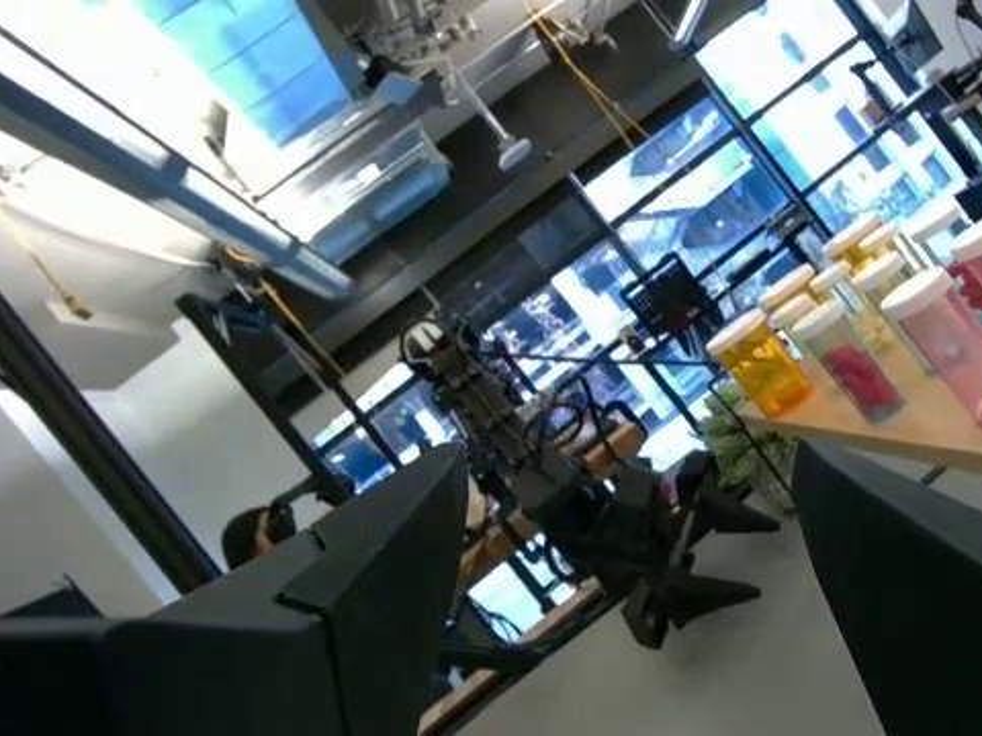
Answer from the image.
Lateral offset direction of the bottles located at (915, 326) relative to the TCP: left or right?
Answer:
Right
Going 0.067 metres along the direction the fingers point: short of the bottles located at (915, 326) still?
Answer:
Yes
